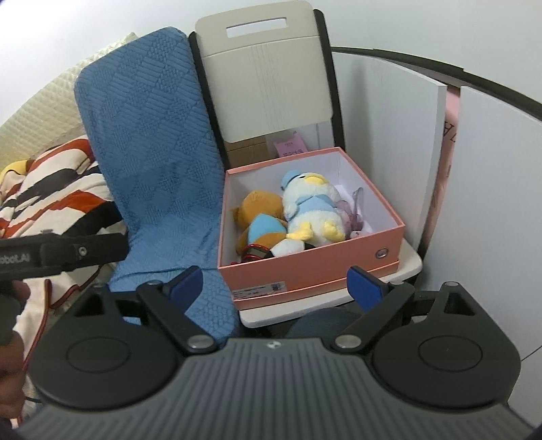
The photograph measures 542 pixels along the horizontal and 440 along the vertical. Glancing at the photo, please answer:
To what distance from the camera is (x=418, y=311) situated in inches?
3.22

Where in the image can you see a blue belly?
(266, 226)

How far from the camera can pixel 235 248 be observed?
506 mm

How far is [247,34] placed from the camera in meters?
0.40

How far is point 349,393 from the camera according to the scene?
0.140 feet

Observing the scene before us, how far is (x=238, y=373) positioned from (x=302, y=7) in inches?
22.78

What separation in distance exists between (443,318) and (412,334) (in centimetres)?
1.5

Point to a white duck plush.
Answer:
[308,206]

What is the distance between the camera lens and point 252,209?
55.2 centimetres

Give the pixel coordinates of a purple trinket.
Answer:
(351, 213)

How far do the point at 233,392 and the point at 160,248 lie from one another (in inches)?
25.13

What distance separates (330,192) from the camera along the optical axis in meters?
0.52

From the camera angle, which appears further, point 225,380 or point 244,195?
point 244,195

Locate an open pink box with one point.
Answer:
(305, 267)

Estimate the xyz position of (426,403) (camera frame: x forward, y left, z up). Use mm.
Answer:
(36, -32, -39)

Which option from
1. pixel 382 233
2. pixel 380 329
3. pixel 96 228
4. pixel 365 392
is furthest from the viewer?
pixel 96 228

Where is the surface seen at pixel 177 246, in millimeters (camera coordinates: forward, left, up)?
(599, 250, -60)

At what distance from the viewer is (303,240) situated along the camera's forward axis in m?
0.43

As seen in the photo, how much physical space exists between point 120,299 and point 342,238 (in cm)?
40.0

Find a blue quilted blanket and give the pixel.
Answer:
[159,152]

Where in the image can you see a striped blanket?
[50, 189]

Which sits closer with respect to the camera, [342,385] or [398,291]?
[342,385]

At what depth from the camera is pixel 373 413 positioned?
37 millimetres
